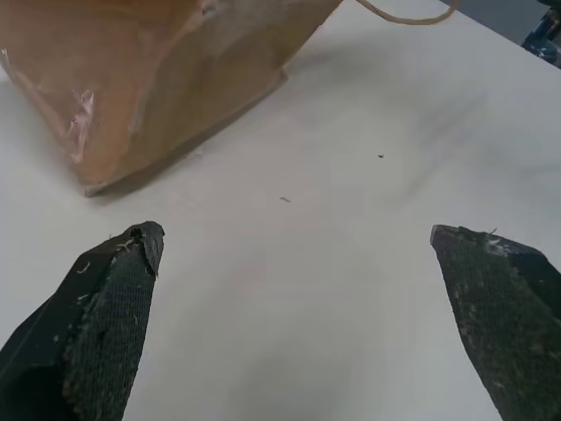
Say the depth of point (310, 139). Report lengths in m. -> about 0.281 meters
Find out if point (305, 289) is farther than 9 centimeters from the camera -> yep
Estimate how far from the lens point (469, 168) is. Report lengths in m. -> about 0.314 meters
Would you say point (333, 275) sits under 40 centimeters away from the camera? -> yep
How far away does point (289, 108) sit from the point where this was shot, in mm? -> about 298 millimeters
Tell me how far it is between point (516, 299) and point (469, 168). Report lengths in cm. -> about 26.8 centimeters
